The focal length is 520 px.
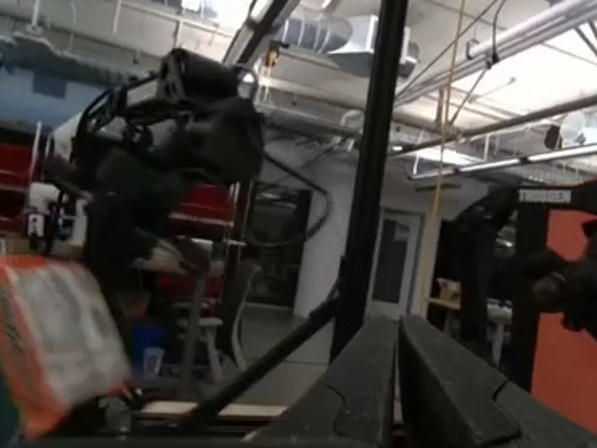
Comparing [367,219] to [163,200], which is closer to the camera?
[163,200]

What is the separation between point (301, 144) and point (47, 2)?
7.836 feet

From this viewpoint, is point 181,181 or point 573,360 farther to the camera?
point 573,360

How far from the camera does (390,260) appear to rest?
4854mm

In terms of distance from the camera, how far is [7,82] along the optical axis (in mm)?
4763

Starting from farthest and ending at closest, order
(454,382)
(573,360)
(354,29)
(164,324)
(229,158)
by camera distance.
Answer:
(354,29)
(164,324)
(573,360)
(229,158)
(454,382)

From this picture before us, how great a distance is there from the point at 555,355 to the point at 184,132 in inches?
102.35

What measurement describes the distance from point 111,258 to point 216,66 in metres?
0.225

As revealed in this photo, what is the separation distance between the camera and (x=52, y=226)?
9.853 ft

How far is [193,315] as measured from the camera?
3096mm

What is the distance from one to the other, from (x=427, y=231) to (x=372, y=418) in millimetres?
5028

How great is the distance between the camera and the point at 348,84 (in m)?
4.922

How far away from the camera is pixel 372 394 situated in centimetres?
6.9

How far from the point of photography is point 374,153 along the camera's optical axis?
2.676 feet

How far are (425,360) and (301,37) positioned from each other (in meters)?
3.916

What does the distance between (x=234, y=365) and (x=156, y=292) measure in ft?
2.205

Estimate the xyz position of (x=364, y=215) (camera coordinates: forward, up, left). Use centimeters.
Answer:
(81.7, 1.3, -10.5)

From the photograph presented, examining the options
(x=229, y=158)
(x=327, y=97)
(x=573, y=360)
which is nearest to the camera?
(x=229, y=158)

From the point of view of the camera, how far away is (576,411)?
2.404 meters

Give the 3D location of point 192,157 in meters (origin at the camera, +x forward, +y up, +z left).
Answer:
(0.495, 0.060, 0.095)

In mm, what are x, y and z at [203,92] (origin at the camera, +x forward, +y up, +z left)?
(551, 132, 94)

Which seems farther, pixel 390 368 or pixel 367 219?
pixel 367 219

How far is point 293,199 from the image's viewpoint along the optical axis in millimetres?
5152
